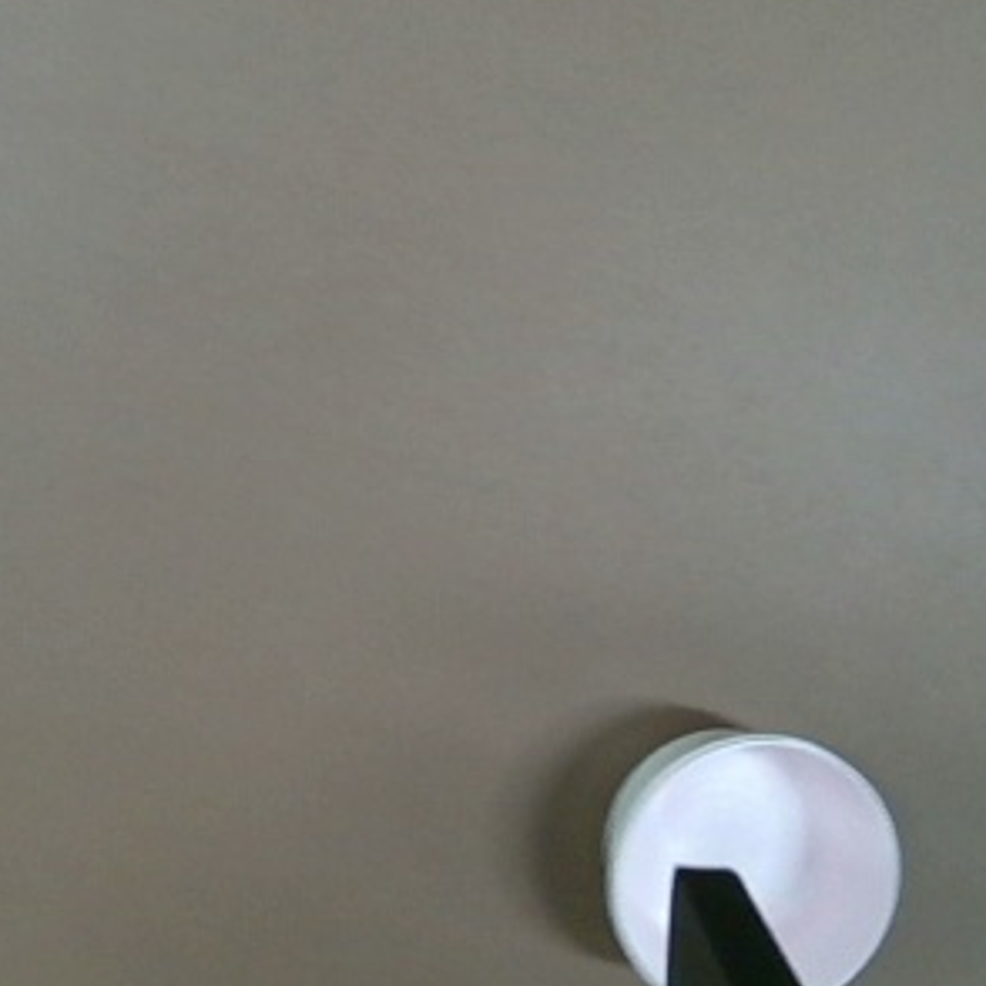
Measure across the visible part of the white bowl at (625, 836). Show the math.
Actual span ≈ 12.7 cm
Edge pixels: (606, 856), (901, 875)
Span in the image = sqrt((901 - 606)^2 + (875 - 856)^2) = 296 px
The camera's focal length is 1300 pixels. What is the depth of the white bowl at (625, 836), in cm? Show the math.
Distance = focal length * actual span / span in the image = 1300 * 12.7 / 296 = 55.8 cm
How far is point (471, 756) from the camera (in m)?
0.559
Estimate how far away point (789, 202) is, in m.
0.554
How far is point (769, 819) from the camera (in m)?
0.541
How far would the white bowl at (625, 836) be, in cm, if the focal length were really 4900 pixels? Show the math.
Distance = focal length * actual span / span in the image = 4900 * 12.7 / 296 = 210.2 cm
